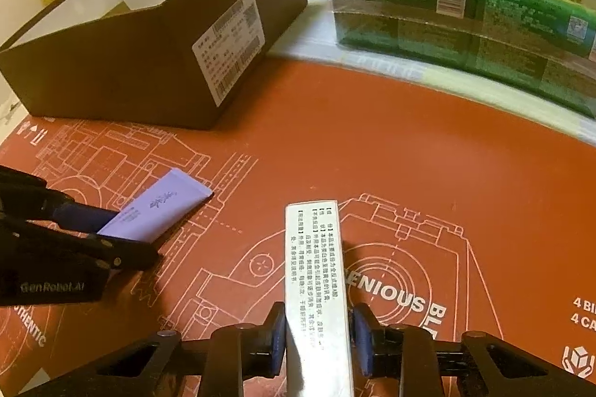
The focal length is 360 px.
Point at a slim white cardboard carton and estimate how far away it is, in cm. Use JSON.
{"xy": [314, 258], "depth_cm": 14.2}
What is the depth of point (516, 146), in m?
0.234
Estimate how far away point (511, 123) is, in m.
0.247
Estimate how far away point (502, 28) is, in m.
0.224
